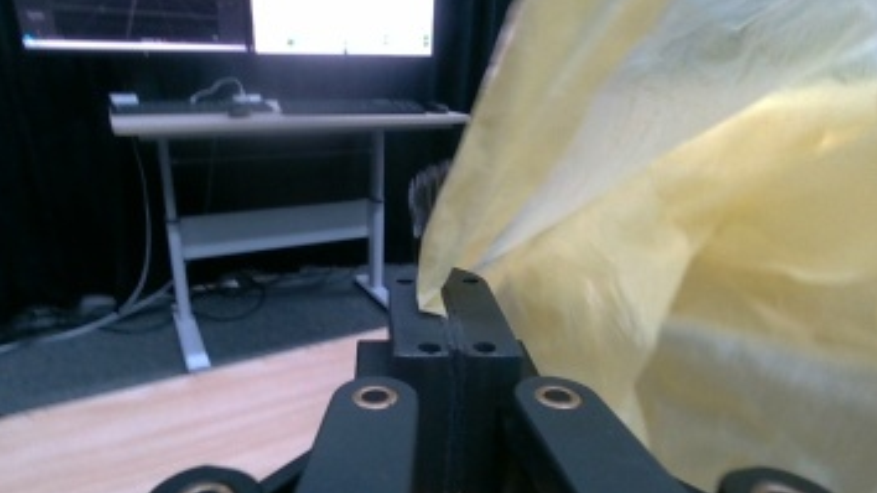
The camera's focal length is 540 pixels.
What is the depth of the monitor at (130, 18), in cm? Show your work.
Physical size ≈ 60.0 cm
Endpoints: (18, 18), (248, 18)
Size in pixels = 248 - 18 = 230 px
Distance = focal length × physical size / size in pixels = 540 × 60.0 / 230 = 140.9 cm
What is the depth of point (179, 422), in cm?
45.1
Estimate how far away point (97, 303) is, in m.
1.924
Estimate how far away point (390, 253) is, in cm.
235.6
